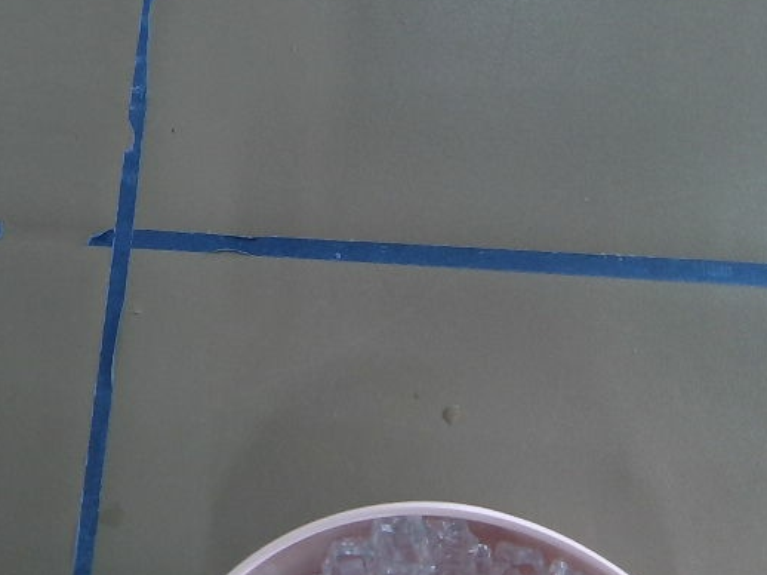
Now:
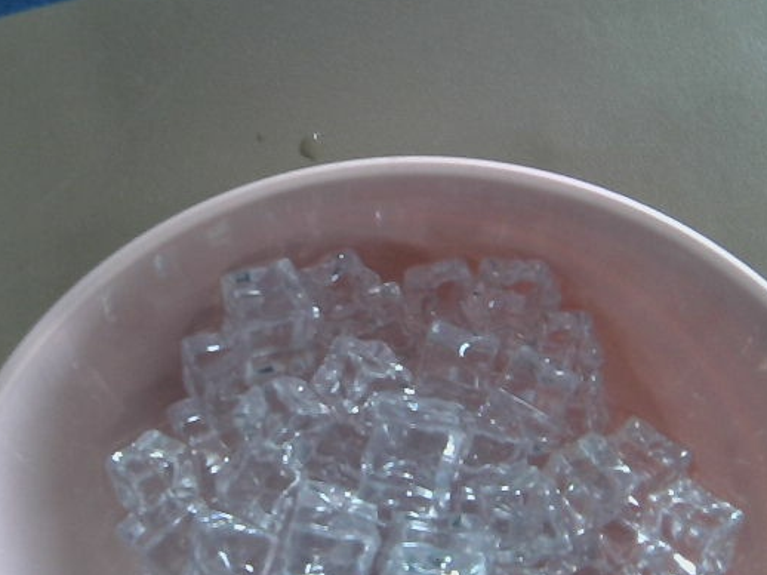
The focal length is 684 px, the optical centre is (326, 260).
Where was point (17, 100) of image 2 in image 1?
[257, 315]
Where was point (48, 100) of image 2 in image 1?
[278, 322]
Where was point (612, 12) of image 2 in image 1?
[699, 390]
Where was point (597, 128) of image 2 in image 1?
[667, 470]
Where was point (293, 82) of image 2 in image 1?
[451, 365]
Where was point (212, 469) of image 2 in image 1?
out of view
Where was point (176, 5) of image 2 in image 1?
[385, 286]
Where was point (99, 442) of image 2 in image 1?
out of view
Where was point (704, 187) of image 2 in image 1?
[739, 541]
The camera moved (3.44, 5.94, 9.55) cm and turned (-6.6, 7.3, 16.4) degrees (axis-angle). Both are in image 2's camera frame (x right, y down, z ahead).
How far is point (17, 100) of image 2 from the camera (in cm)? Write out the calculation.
In image 1: (257, 315)
Lens distortion: small
Corrected for the turn = (257, 315) rotated by (6.6, -7.3, -16.4) degrees = (176, 267)
Shift in y = 267 - 100 = 167 px
Pixels from centre = 267 - 260 = 7 px
Depth = (focal length × move down - pixels from centre × move ahead) / shift = (684 × 5.94 - 7 × 9.55) / 167 = (4062.96 - 66.85) / 167 = 3996.11 / 167 = 23.9 cm
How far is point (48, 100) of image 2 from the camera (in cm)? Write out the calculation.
In image 1: (278, 322)
Lens distortion: small
Corrected for the turn = (278, 322) rotated by (6.6, -7.3, -16.4) degrees = (199, 268)
Shift in y = 268 - 100 = 168 px
Pixels from centre = 268 - 260 = 8 px
Depth = (focal length × move down - pixels from centre × move ahead) / shift = (684 × 5.94 - 8 × 9.55) / 168 = (4062.96 - 76.4) / 168 = 3986.56 / 168 = 23.7 cm
